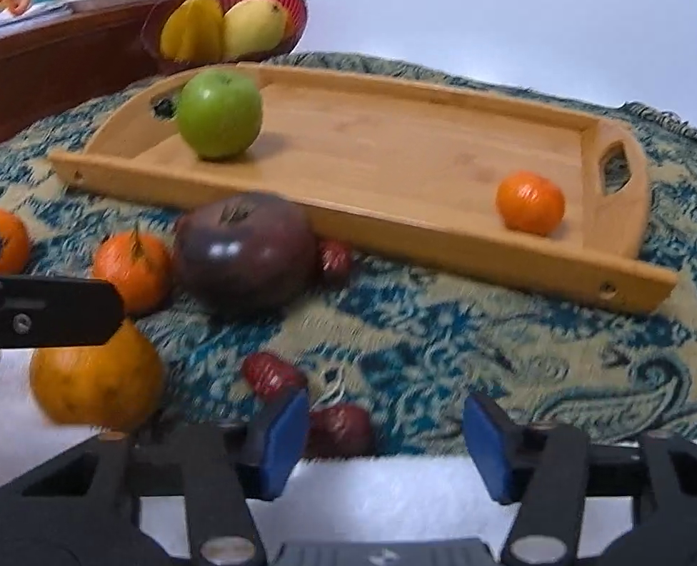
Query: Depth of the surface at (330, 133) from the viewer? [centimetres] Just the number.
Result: 39.3
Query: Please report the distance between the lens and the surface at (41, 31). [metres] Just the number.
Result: 0.507
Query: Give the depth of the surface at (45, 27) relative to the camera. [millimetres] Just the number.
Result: 508
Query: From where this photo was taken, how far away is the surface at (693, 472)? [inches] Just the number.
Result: 2.8
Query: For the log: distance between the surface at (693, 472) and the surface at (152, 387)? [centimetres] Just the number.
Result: 17.2
